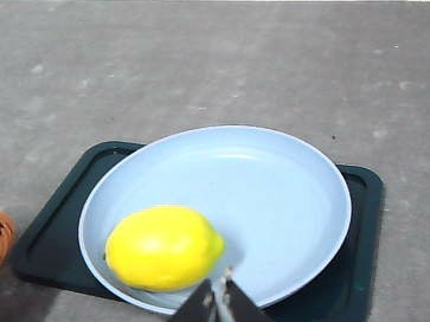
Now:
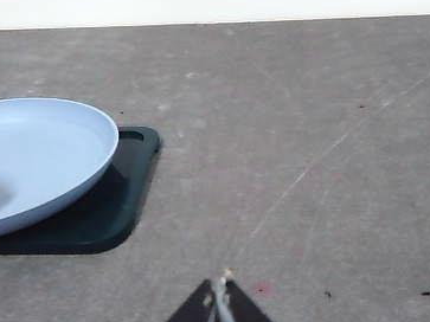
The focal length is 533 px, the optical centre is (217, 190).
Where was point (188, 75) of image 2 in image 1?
[403, 84]
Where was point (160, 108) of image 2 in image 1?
[376, 135]
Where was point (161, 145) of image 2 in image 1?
[384, 193]
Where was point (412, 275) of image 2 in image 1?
out of view
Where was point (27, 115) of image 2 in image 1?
[245, 145]
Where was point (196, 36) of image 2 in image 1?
[405, 21]
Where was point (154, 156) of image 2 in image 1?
[378, 211]
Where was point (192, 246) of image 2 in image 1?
out of view
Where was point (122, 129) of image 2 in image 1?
[342, 172]
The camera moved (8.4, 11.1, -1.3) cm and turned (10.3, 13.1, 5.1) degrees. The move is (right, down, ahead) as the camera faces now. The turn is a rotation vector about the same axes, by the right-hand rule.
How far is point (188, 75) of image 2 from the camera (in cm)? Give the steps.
Match in image 1: (403, 84)
Lens distortion: small
Corrected for the turn = (403, 84) rotated by (-10.3, -13.1, -5.1) degrees = (267, 174)
Disparity in y = 174 − 75 = 99 px
Pixels from centre = 174 − 190 = -16 px
Depth = (focal length × move down − pixels from centre × move ahead) / disparity = (533 × 11.1 − (-16) × (-1.3)) / 99 = (5916.3 − 20.8) / 99 = 5895.5 / 99 = 59.6 cm
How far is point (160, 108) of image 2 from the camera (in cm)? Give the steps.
Match in image 1: (376, 135)
Lens distortion: small
Corrected for the turn = (376, 135) rotated by (-10.3, -13.1, -5.1) degrees = (248, 224)
Disparity in y = 224 − 108 = 116 px
Pixels from centre = 224 − 190 = 34 px
Depth = (focal length × move down − pixels from centre × move ahead) / disparity = (533 × 11.1 − 34 × (-1.3)) / 116 = (5916.3 − (-44.2)) / 116 = 5960.5 / 116 = 51.4 cm
